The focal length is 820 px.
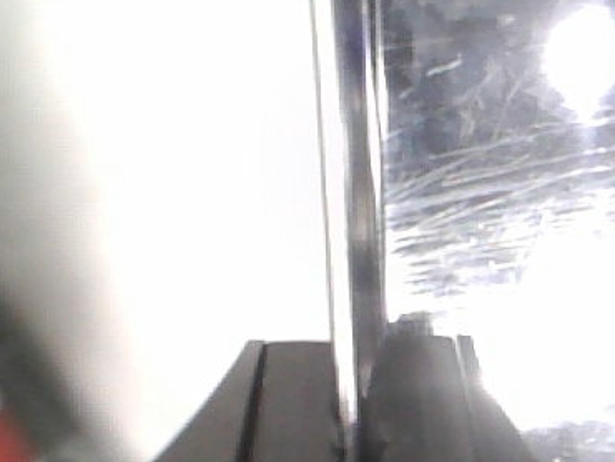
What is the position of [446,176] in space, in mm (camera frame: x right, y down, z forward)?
(27, -10, 158)

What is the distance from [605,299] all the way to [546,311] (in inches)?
0.49

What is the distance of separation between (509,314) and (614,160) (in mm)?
37

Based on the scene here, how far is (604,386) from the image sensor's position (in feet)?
0.55

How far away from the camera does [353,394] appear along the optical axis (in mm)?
100

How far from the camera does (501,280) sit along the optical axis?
16.1 centimetres

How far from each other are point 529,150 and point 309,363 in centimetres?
7.6

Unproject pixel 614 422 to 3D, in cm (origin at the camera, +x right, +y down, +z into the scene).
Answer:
(6.2, 3.9, 16.8)

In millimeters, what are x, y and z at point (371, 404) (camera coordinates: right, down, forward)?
(7, 20, 97)

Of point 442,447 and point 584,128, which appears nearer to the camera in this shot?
point 442,447

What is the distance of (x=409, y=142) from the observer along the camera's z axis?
157mm

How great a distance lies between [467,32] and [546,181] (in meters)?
0.03

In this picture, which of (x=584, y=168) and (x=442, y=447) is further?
(x=584, y=168)

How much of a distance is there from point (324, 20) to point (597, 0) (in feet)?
0.18

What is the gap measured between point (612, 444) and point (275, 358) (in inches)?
3.72

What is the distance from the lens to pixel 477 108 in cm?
15.7

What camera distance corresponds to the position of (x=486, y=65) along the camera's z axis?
0.510ft

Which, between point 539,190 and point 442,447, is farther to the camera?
point 539,190

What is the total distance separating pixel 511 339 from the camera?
16.3 centimetres

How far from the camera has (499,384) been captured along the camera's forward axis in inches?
6.44

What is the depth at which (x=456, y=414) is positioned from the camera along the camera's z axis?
3.69 inches
